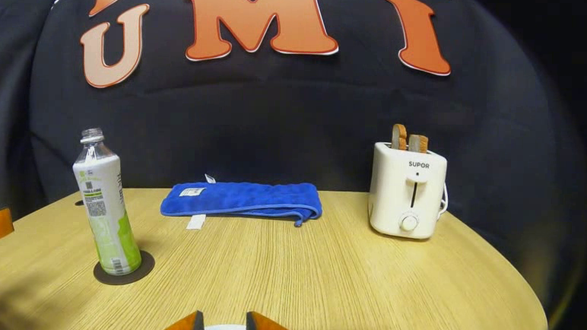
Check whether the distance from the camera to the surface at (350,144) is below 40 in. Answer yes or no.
yes

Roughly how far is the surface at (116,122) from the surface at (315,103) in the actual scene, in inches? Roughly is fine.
23 in

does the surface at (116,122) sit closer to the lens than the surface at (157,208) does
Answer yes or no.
no

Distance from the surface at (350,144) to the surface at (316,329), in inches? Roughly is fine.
20 in

